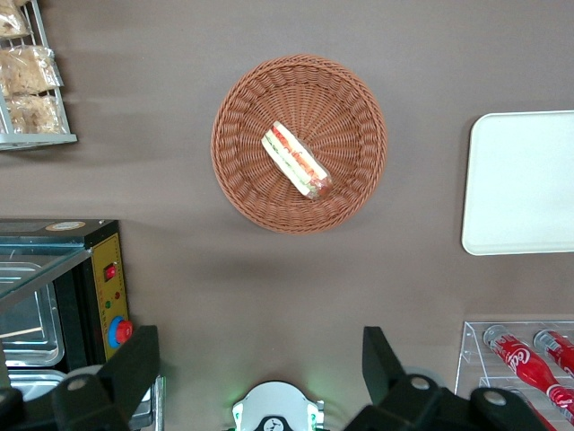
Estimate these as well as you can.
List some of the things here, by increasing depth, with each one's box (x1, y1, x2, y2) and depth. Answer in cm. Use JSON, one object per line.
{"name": "gray wire rack", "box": [0, 0, 77, 151], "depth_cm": 47.1}
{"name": "packaged bread", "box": [261, 121, 333, 200], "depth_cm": 55.1}
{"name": "packaged bread", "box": [0, 46, 63, 94], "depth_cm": 55.6}
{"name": "black yellow toaster oven", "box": [0, 218, 133, 373], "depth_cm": 56.5}
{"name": "packaged bread", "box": [6, 95, 67, 134], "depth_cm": 57.0}
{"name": "metal tray", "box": [0, 263, 64, 367], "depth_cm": 59.8}
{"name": "brown wicker basket", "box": [212, 55, 387, 233], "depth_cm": 60.2}
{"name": "metal tray", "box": [9, 370, 65, 401], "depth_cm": 61.1}
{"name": "red soda bottle", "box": [483, 325, 574, 413], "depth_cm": 61.3}
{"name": "white rectangular tray", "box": [462, 110, 574, 255], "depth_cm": 65.3}
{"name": "clear plastic bin", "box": [455, 321, 574, 431], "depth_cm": 74.7}

